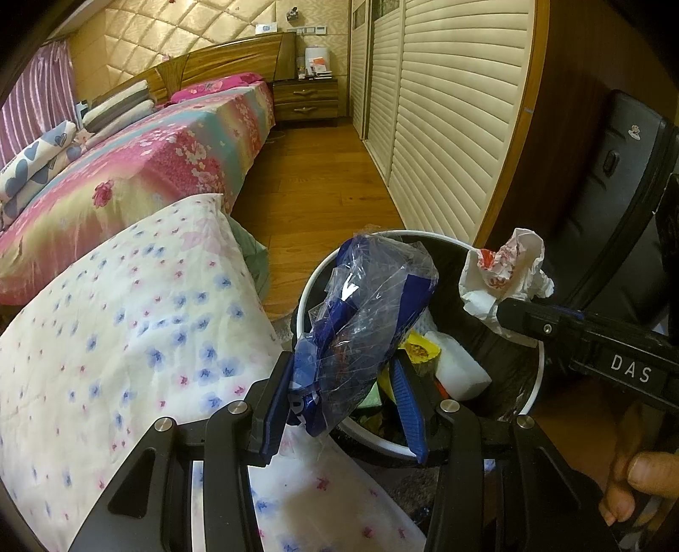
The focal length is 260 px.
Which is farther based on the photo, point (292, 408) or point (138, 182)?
point (138, 182)

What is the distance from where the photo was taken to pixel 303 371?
0.336 ft

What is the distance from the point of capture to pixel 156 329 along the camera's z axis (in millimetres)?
169

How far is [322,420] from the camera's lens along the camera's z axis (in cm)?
10.4

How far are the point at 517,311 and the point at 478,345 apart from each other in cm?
16.1

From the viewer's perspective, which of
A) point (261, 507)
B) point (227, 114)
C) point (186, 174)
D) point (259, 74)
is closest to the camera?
point (261, 507)

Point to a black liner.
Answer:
[515,369]

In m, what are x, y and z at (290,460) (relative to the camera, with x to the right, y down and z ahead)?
(-0.028, 0.088, 0.117)

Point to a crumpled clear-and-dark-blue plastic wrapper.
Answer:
(369, 314)

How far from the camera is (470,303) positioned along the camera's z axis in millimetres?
155

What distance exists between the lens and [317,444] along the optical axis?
0.132 metres

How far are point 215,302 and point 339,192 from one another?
3.837 ft

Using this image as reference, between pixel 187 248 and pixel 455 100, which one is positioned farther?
pixel 455 100

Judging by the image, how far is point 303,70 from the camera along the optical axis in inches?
59.71

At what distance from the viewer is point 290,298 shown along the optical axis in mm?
822

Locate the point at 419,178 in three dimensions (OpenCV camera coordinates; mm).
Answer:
(268, -398, 862)

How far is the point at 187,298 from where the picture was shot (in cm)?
18.8

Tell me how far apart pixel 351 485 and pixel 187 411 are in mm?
105

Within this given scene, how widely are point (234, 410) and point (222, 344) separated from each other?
3.99 inches
